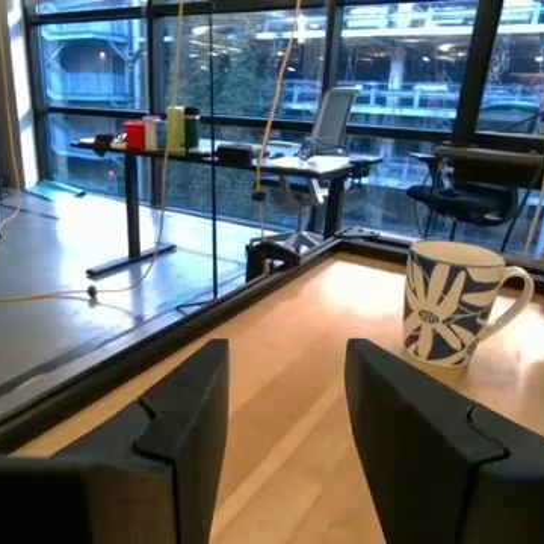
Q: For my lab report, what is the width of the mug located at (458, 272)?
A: About 11.3 centimeters across.
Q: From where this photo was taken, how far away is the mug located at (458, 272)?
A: Roughly 43.5 centimeters.
